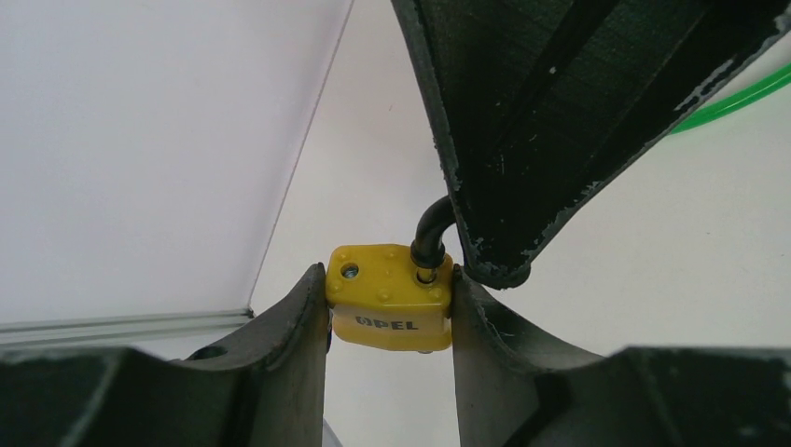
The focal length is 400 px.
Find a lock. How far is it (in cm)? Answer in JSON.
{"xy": [391, 307], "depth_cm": 13.3}
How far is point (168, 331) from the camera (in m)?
0.700
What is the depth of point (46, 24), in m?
0.458
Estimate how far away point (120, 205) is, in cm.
58.6
